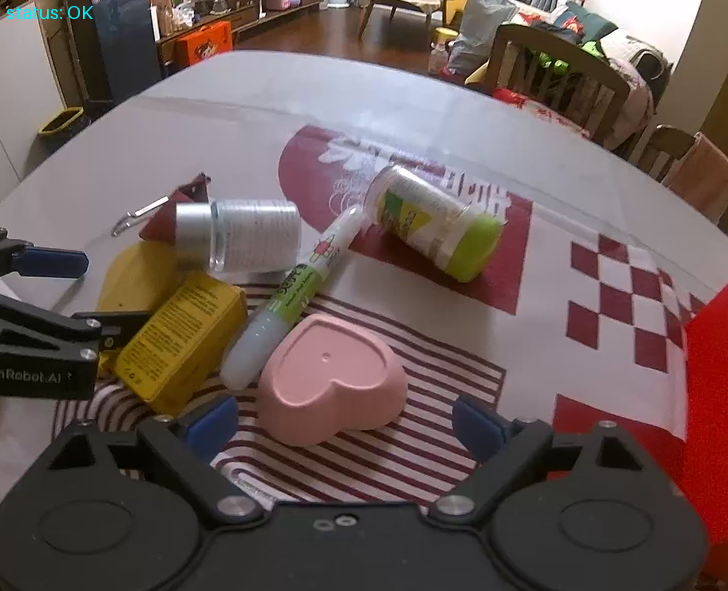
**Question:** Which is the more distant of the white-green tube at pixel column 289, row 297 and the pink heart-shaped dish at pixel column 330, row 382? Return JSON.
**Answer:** {"answer": "white-green tube"}

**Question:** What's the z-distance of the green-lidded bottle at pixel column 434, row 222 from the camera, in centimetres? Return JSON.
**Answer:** {"answer_cm": 20.4}

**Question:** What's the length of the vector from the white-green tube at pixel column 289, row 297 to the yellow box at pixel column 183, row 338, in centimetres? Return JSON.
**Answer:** {"answer_cm": 5.9}

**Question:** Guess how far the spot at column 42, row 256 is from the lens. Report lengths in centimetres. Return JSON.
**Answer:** {"answer_cm": 15.8}

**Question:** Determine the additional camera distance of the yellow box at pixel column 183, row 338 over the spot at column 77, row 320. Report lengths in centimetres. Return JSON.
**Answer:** {"answer_cm": 3.4}

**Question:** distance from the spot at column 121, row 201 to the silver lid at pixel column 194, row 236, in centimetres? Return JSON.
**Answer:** {"answer_cm": 14.0}

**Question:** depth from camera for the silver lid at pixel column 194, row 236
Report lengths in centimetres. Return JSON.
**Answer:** {"answer_cm": 16.8}

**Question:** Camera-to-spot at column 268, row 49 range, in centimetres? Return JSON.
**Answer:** {"answer_cm": 227.7}

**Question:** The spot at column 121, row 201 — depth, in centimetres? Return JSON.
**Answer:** {"answer_cm": 24.3}

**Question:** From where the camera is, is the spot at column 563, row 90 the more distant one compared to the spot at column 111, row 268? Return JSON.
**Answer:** {"answer": true}

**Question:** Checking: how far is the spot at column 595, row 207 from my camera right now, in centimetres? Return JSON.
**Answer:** {"answer_cm": 30.1}

